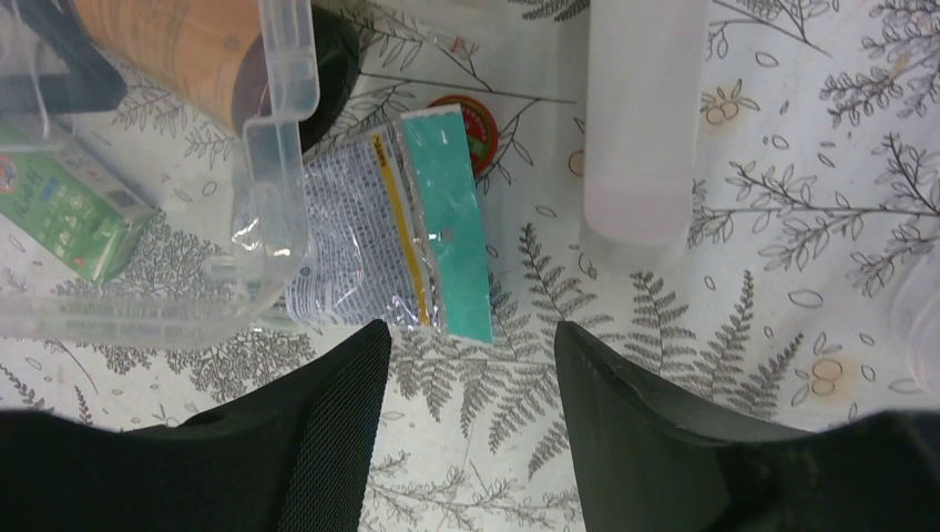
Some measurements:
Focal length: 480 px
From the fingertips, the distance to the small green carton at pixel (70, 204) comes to six inches.
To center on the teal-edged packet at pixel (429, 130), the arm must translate left.
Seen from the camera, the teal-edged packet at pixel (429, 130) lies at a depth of five inches.
